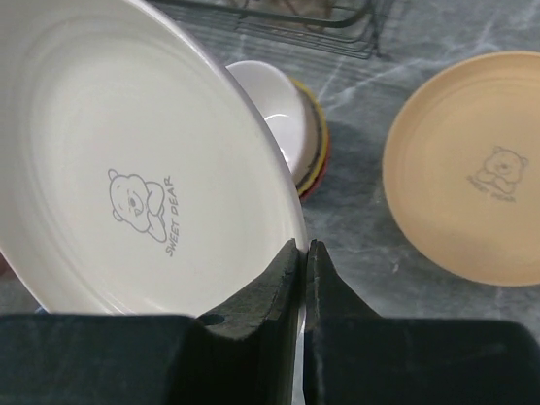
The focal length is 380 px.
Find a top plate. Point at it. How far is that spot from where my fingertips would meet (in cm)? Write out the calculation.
Where the fingertips would meet: pixel (304, 250), depth: about 14.9 cm
Top plate: pixel (501, 165), depth: about 33.7 cm
Forward = object depth - fingertip depth = 33.7 - 14.9 = 18.8 cm
Right of the fingertips: about 16.8 cm
Down from the fingertips: about -5.2 cm
Distance = sqrt(forward^2 + right^2 + down^2) = sqrt(18.8^2 + 16.8^2 + (-5.2)^2) = 25.7 cm
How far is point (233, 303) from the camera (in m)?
0.09
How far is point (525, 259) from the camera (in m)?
0.32
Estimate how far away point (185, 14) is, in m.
0.50
